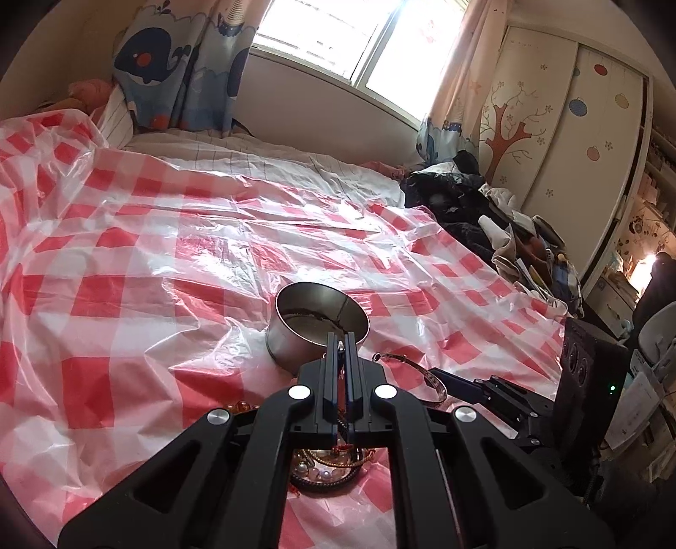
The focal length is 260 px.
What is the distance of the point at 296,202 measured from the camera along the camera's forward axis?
2.034 ft

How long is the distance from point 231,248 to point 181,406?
0.786 feet

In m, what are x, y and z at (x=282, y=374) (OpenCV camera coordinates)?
(-0.051, 0.093, 0.228)

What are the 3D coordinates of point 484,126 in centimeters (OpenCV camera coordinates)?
(104.4, -105.2, 140.3)

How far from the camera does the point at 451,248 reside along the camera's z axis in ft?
2.22

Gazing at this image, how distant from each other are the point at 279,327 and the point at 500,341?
0.34 m

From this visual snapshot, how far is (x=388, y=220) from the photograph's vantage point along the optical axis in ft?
2.54

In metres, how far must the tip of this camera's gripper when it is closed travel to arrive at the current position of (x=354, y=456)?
0.11

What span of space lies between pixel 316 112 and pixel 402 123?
55.7 cm

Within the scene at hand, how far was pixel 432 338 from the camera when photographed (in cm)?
35.0

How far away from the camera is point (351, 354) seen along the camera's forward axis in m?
0.11

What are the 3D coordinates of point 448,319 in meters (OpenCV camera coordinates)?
(0.179, 0.070, 0.386)

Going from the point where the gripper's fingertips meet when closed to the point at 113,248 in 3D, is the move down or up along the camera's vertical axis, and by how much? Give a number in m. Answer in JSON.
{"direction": "up", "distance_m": 0.066}

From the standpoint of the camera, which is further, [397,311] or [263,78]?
[263,78]

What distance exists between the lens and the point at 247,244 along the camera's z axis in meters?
0.37

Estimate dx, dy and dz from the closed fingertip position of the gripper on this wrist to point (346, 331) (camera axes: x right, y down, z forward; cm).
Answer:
(1.2, 3.1, 17.1)

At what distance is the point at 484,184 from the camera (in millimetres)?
884

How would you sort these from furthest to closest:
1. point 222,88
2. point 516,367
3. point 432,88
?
point 432,88 → point 222,88 → point 516,367

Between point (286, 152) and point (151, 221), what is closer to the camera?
point (151, 221)

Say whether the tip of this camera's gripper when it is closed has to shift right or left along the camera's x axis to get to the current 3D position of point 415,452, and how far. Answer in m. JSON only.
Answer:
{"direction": "right", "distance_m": 0.019}

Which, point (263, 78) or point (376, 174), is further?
point (376, 174)

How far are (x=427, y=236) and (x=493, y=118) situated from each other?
4.753 feet

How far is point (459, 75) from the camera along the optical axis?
1020mm

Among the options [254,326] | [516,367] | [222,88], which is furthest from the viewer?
[222,88]

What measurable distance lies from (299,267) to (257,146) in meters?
0.74

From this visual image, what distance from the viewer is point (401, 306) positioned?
15.24 inches

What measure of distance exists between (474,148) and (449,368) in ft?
4.77
